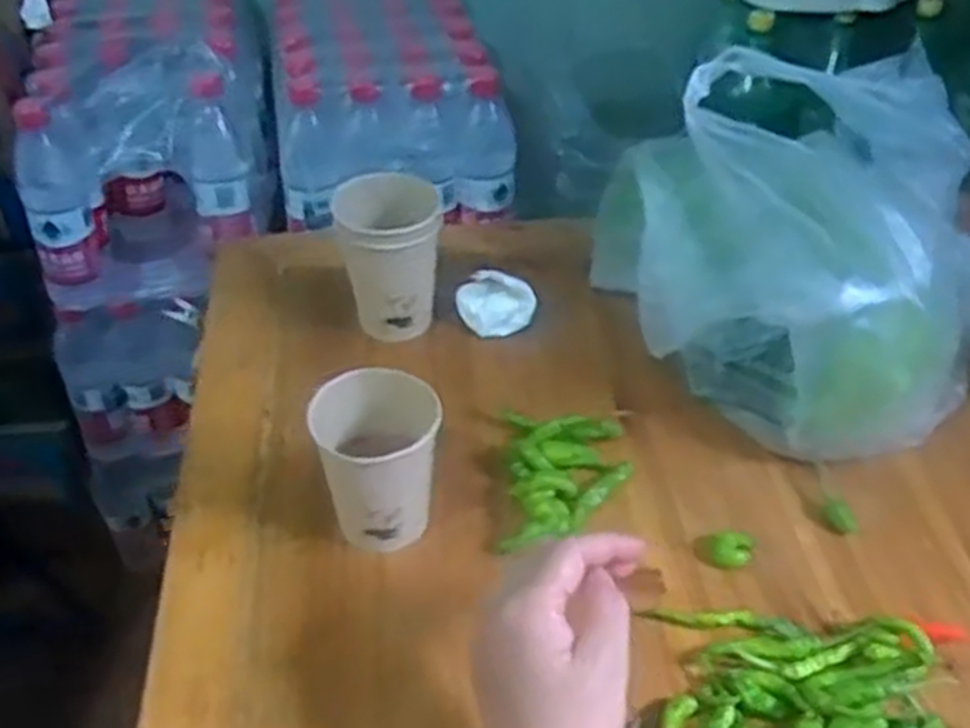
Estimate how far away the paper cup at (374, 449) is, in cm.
57.9
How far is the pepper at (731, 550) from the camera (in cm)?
58.3
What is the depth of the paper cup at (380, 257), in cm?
71.3
